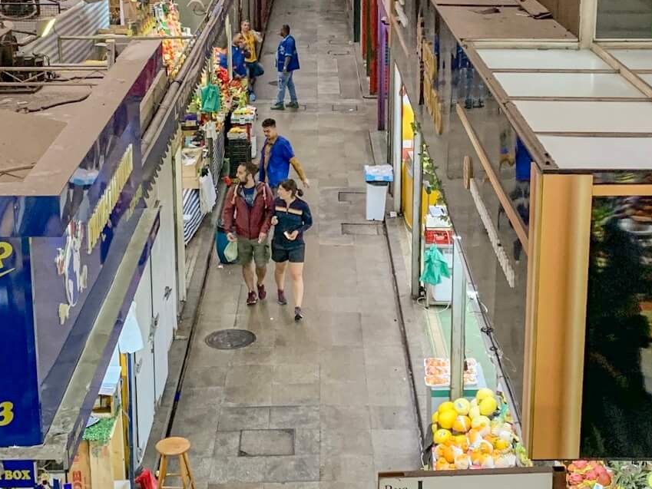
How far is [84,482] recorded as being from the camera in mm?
6234

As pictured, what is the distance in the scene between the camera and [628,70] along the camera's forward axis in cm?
662

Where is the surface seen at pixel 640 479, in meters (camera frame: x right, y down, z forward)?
(1.61, 1.19, 6.35)

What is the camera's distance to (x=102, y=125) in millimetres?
4745

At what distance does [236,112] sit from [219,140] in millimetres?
522

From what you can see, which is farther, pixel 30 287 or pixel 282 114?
pixel 282 114

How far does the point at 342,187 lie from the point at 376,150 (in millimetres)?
1806

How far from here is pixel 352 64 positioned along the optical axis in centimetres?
2138

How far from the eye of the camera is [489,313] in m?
5.90

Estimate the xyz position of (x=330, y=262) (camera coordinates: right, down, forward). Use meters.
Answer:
(0.05, 0.17, 11.87)

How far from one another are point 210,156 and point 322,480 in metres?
6.08

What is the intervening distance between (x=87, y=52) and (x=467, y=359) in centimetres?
364

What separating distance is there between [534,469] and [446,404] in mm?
3013

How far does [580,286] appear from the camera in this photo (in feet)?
14.9

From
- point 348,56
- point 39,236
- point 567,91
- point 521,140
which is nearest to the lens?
point 39,236

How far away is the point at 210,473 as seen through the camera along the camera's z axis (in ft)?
26.3

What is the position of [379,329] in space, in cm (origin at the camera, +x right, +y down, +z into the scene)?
(45, 70, 1027)

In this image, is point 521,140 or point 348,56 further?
point 348,56

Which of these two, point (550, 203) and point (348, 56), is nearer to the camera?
point (550, 203)

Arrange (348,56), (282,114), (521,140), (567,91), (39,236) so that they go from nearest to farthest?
(39,236) < (521,140) < (567,91) < (282,114) < (348,56)

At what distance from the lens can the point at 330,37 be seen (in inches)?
945

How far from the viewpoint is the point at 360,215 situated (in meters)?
13.3

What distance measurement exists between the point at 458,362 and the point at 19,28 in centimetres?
462
